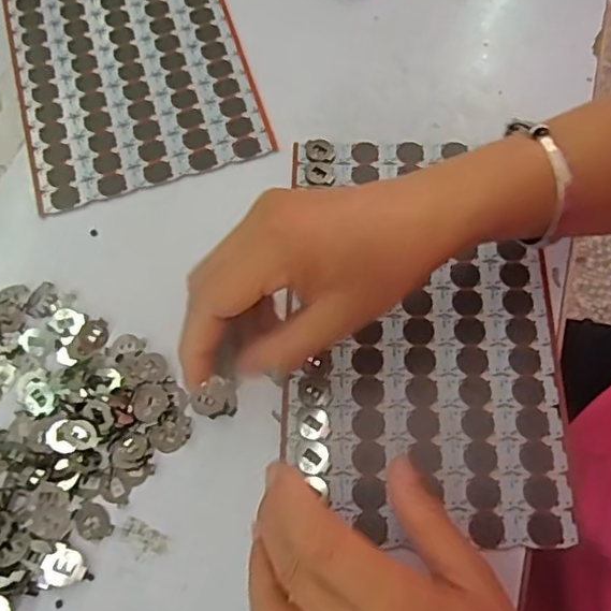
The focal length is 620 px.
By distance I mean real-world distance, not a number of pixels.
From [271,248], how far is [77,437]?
16.9cm

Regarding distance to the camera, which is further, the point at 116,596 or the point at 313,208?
the point at 116,596

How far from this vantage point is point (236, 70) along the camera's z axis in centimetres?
44.3

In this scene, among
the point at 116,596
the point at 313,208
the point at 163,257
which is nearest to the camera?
the point at 313,208

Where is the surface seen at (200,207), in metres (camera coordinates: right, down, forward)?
(-0.066, -0.063, 0.402)

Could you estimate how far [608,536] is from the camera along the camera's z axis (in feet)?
1.050

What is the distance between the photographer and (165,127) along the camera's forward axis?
427mm

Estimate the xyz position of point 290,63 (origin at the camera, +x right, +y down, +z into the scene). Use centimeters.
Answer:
(-0.9, -17.1, 43.5)

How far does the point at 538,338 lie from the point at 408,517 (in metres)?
0.142

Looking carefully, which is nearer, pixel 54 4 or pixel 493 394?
pixel 493 394

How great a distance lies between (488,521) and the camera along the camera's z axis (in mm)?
316

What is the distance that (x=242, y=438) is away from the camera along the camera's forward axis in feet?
1.134

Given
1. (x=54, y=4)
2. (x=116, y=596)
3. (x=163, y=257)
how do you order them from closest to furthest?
1. (x=116, y=596)
2. (x=163, y=257)
3. (x=54, y=4)

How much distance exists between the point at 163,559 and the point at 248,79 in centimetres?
31.2

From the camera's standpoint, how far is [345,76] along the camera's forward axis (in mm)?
430

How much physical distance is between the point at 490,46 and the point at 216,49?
0.656 feet

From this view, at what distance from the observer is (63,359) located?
36.7 centimetres

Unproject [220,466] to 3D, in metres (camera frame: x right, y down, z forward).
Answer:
(-0.045, 0.087, 0.343)

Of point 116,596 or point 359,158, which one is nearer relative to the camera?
point 116,596

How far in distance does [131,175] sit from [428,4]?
0.830 feet

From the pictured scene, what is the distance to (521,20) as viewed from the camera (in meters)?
0.449

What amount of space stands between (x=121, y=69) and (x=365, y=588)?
0.382 m

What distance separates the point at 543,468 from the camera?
0.323m
